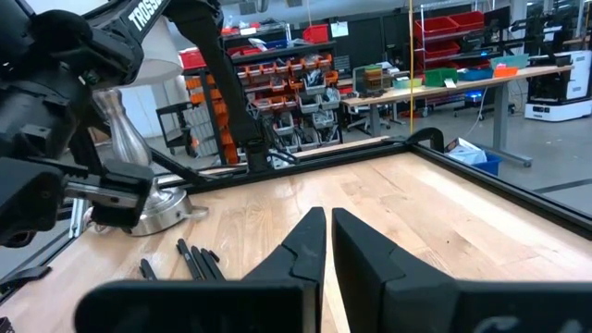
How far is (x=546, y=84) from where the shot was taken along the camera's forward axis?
327.2 centimetres

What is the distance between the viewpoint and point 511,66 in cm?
246.5

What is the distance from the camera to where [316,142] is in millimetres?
2256

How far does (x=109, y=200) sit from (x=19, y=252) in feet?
1.67

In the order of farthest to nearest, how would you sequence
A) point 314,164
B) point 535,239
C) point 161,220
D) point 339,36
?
1. point 339,36
2. point 314,164
3. point 161,220
4. point 535,239

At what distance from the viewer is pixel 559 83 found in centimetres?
315.1

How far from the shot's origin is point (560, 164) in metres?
2.32

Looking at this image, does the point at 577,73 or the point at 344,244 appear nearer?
the point at 344,244

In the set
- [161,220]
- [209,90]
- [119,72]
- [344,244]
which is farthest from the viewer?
[209,90]

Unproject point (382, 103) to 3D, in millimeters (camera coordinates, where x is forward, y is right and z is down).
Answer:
(2256, 637, -486)

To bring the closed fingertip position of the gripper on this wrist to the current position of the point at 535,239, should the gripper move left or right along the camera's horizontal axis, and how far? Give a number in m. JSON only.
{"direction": "right", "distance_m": 0.264}

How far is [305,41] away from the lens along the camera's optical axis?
7.124 ft

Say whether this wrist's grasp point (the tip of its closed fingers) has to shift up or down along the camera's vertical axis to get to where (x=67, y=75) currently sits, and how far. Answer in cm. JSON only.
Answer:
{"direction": "up", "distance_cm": 9.6}

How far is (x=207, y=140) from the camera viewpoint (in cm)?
263.0

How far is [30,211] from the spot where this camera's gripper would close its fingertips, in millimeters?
184

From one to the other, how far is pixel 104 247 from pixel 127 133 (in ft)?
0.64

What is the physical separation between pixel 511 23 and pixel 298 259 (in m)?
4.54

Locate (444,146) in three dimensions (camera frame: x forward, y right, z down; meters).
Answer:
(0.717, 0.352, -0.050)

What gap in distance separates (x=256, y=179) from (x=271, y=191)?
7.5 cm

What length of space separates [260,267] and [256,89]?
7.205 feet

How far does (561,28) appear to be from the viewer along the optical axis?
3.31 metres

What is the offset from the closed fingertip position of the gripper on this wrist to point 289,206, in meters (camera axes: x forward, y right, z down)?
(0.426, -0.025, 0.051)

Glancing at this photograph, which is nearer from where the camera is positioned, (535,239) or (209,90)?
(535,239)

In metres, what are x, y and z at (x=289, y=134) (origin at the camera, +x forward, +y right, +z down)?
(2.258, -0.059, -0.248)

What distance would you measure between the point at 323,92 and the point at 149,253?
183.7 centimetres

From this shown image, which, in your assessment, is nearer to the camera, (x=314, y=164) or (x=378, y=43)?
(x=314, y=164)

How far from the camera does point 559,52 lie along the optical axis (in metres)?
3.32
